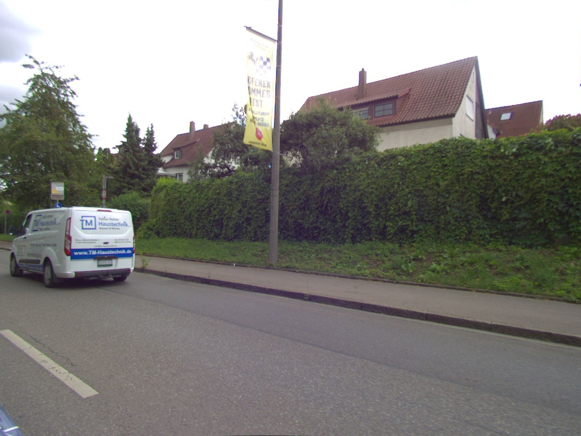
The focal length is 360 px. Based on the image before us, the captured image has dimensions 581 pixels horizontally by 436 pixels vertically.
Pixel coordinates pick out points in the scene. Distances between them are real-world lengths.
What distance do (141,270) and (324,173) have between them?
7.31 metres

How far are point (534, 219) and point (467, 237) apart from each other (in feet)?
5.20

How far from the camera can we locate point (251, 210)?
1515cm

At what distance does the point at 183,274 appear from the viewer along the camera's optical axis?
10431 millimetres

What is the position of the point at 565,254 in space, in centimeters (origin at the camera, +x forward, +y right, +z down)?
(860, 622, 80)

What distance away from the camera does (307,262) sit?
11.4 meters

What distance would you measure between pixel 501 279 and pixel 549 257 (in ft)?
4.55

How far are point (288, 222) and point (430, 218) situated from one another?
5136mm

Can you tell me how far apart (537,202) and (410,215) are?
3.10 meters

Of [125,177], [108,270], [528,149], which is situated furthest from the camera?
[125,177]

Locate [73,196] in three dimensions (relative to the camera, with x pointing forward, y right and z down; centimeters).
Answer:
(2770, -1716, -165)

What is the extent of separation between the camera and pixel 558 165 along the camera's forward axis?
919 cm

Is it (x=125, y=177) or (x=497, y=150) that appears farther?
(x=125, y=177)

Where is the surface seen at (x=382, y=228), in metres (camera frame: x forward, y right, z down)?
(11.77, 2.92, 0.33)

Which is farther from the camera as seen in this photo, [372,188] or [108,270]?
[372,188]

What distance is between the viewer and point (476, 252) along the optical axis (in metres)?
9.73

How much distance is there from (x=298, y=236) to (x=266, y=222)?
1.61m

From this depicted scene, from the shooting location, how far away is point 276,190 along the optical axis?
1447 cm

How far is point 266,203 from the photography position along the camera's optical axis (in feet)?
48.1

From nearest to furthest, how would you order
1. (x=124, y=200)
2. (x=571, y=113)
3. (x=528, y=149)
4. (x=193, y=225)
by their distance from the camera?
1. (x=528, y=149)
2. (x=571, y=113)
3. (x=193, y=225)
4. (x=124, y=200)

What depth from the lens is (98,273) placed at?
7.71 metres

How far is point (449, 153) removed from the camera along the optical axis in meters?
10.6

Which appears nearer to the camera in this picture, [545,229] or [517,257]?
[517,257]
